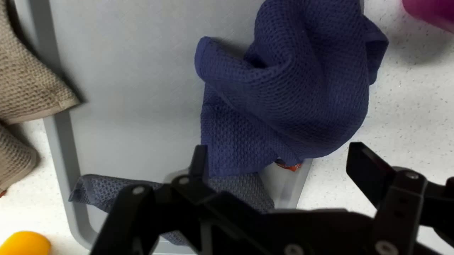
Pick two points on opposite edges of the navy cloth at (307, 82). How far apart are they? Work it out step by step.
Real size ≈ 18.0 cm
Endpoints: (204, 91), (376, 76)
Size in the image = √((376 - 204)² + (91 - 76)²) = 173 px
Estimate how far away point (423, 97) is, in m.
0.303
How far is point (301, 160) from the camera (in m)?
0.306
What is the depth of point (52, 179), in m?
0.335
